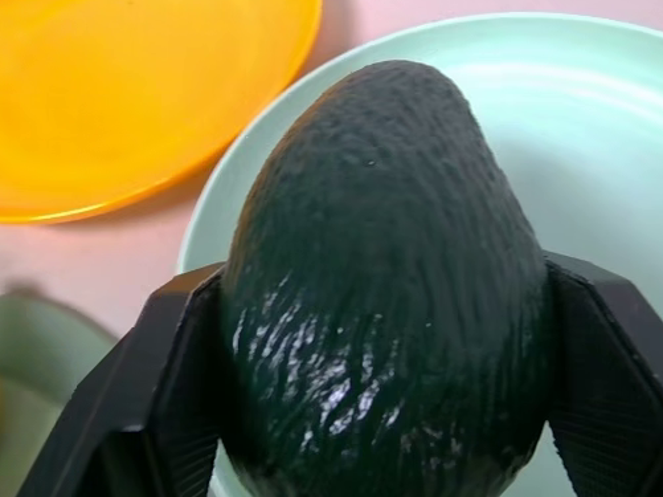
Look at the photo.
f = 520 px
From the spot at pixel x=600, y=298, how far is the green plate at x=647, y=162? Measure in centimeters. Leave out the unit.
11.6
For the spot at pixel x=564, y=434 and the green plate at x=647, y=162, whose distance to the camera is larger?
green plate at x=647, y=162
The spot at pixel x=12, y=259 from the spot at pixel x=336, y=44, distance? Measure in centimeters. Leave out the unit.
15.5
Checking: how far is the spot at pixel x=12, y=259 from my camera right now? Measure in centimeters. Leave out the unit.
19.5
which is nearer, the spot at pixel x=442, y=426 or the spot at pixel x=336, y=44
spot at pixel x=442, y=426
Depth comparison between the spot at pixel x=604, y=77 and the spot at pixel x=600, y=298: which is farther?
spot at pixel x=604, y=77
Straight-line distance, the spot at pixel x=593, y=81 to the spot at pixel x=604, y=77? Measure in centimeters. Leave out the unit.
0.4
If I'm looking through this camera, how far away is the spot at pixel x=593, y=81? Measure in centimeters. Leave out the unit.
17.9
